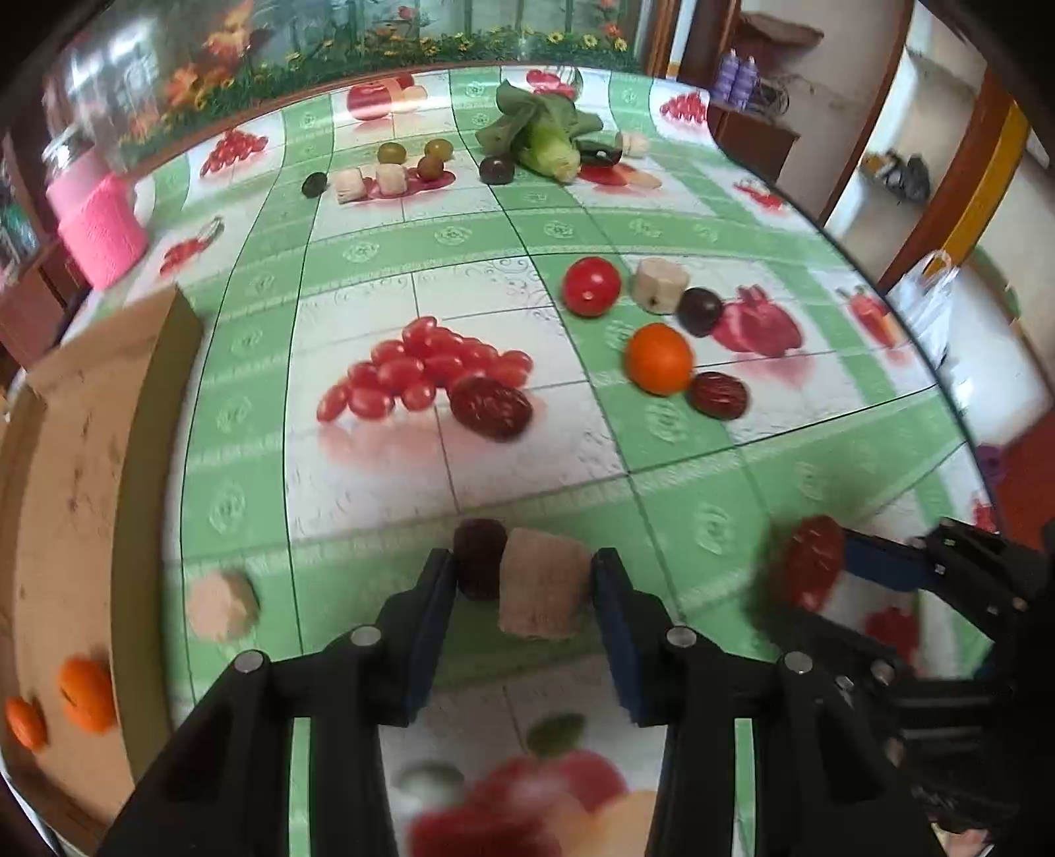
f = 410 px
If the robot picked up the dark round fruit at (x=480, y=558) and set it down at the tomato at (x=592, y=285), would the object move farther from the camera or closer to the camera? Farther.
The pale chunk is fixed in place; which horizontal direction should the dark round fruit at (x=480, y=558) be shifted to reach it? Left.
On the screen, to get to the red date, which vertical direction does the dark round fruit at (x=480, y=558) need to take? Up.
Ignoring horizontal offset, is the red date down or up from the pale chunk in the frame? Up.
Is the red date broader than 5 centimetres? (yes/no) No.
Which way across the photo must the pale chunk be dragged so that it reaches the red date? Answer right or left. Right.
How do I get the tomato at (x=592, y=285) to the location of the pale chunk at (x=221, y=603)? Answer in camera directions: left/right, up/down, forward/back. A rough figure will do. 14 centimetres to the left / 13 centimetres down / 7 centimetres back.
